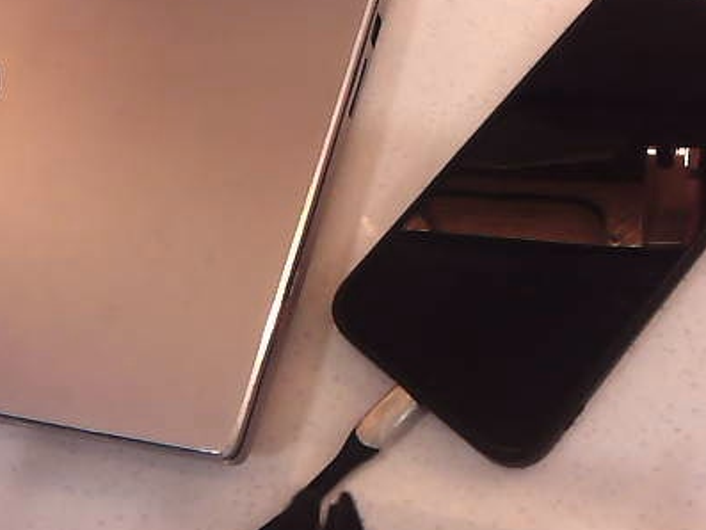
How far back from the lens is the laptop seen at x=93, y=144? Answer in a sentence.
From the lens, the laptop seen at x=93, y=144 is about 29.4cm away.
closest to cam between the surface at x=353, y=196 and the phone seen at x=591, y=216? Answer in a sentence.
Of the surface at x=353, y=196 and the phone seen at x=591, y=216, the one in front from the camera's view is the phone seen at x=591, y=216.
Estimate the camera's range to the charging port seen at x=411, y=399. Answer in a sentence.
In camera coordinates, the charging port seen at x=411, y=399 has a depth of 23.4cm.
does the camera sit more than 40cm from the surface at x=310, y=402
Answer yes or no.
no
